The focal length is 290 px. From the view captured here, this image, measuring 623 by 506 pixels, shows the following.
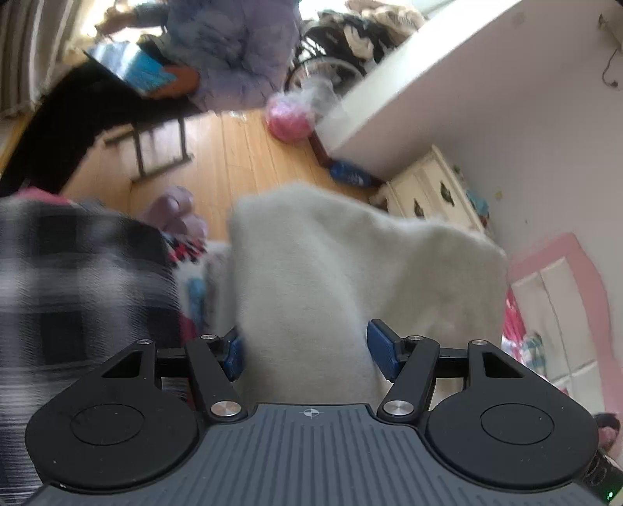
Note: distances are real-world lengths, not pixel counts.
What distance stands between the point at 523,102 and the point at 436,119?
699 millimetres

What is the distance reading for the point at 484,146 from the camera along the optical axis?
1534 mm

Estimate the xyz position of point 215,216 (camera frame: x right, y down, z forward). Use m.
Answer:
(-0.336, -0.135, 0.949)

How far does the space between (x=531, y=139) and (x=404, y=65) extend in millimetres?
911

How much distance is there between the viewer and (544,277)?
1196 mm

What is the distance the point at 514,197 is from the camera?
4.608 ft

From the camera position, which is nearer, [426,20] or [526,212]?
[426,20]

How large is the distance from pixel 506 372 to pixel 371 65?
5.511 feet

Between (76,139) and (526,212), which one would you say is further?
(526,212)

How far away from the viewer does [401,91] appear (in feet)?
3.898

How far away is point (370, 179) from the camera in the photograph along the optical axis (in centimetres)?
169.3

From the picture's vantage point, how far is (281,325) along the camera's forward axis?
0.432 feet

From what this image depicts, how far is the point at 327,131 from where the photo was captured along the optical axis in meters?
1.539

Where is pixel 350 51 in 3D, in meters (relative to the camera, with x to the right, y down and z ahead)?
(0.203, -1.130, 1.313)

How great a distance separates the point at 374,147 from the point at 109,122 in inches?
52.82

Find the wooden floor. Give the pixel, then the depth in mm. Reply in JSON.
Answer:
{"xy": [233, 156], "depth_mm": 1149}

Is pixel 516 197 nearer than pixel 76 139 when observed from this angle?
No

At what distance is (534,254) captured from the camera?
1253 millimetres
